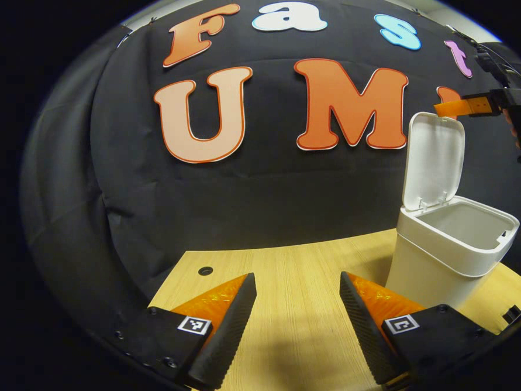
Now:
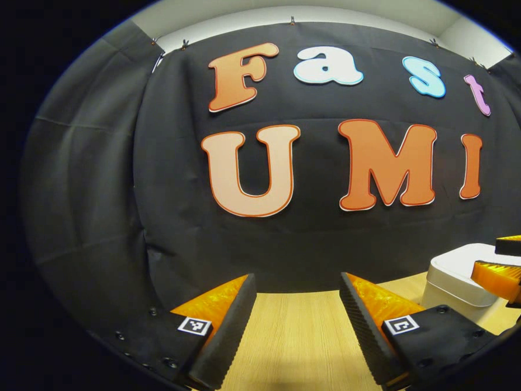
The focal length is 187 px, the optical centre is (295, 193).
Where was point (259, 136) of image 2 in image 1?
[209, 80]
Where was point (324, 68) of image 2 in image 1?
[285, 18]
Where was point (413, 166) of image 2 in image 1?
[380, 107]
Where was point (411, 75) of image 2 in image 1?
[382, 28]
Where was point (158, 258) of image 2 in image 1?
[118, 222]
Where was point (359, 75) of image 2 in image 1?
[323, 23]
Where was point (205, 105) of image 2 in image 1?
[160, 63]
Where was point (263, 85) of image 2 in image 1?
[218, 37]
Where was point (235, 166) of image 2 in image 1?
[185, 112]
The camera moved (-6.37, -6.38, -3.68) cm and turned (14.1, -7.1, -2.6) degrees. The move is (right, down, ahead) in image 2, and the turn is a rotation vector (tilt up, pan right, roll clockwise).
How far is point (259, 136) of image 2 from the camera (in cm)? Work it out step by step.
In image 1: (209, 80)
Lens distortion: too large to triangulate
Depth ≈ 55.6 cm
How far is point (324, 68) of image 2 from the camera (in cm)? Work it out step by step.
In image 1: (285, 18)
Lens distortion: too large to triangulate
Depth ≈ 54.3 cm
